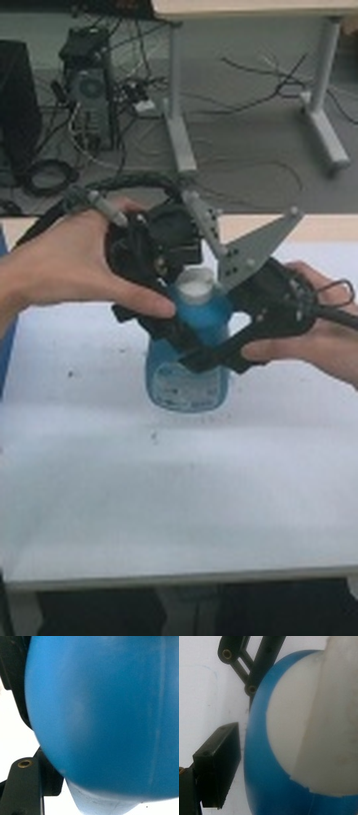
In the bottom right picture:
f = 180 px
- What's the z-distance of the spot at x=200, y=754 from the camera? Answer in a sentence.
- That's 71 mm.
- From the spot at x=237, y=795, how far is the spot at x=233, y=706? Tell me briefly.
- Estimated: 153 mm.
- what is distance of the spot at x=213, y=726 to the camera
Answer in a sentence.
- I'd estimate 315 mm.
- Does the camera see the spot at x=233, y=706 from a shorter distance than the spot at x=214, y=780?
- no
